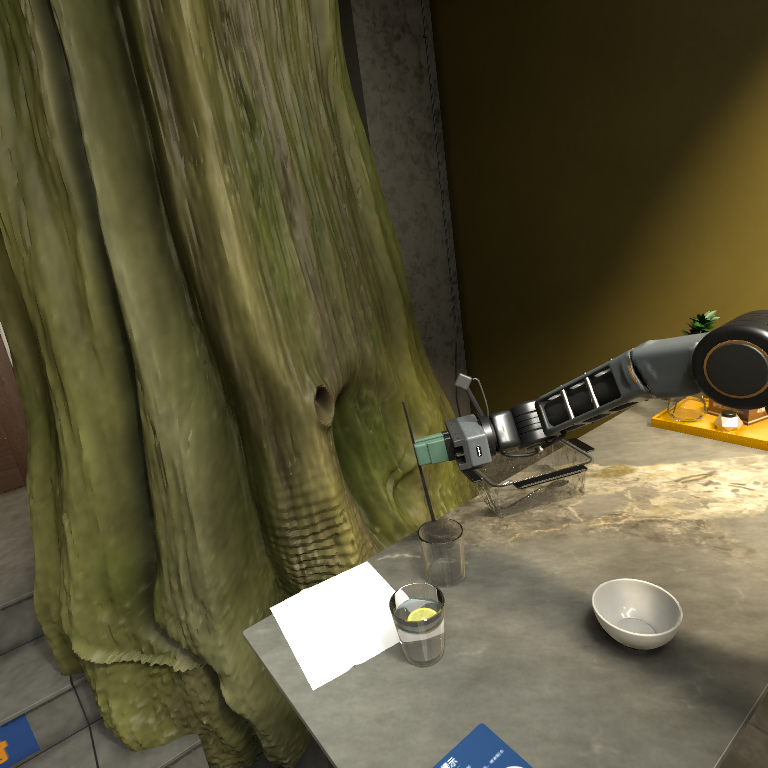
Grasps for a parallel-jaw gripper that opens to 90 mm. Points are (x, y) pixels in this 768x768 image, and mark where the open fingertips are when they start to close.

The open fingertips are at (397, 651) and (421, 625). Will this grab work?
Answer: Yes

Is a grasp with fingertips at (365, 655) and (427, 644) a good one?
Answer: No

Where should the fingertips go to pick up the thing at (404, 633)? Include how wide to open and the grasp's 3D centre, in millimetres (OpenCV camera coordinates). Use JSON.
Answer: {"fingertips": [[391, 637], [452, 626]], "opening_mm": 87, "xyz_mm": [54, 350, 724]}

